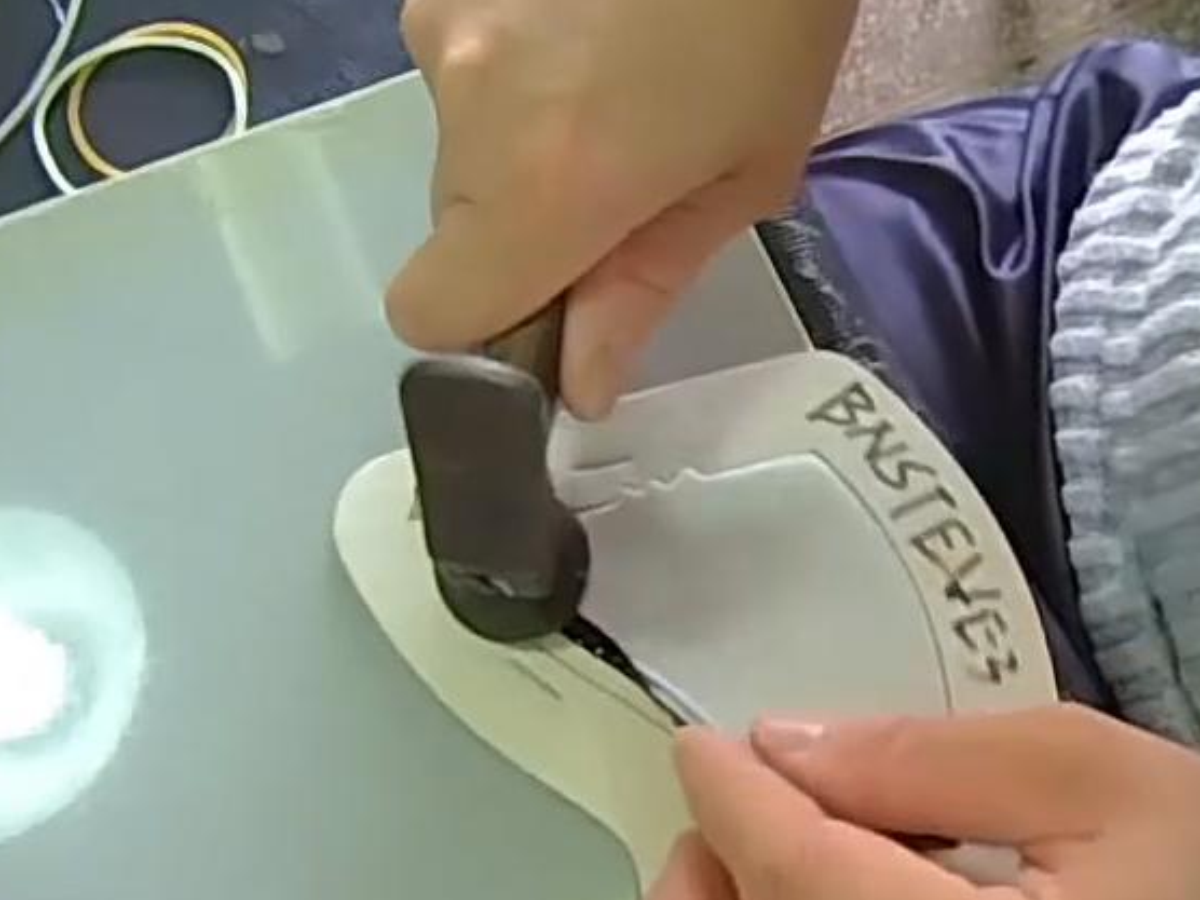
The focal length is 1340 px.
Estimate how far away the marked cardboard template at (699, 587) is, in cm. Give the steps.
Edge pixels: (439, 706), (959, 469)
Actual size ≈ 11.3 cm
Size in the image = √((959 - 439)² + (706 - 469)²) = 571 px
Depth = focal length · actual size / size in the image = 1340 · 11.3 / 571 = 26.5 cm
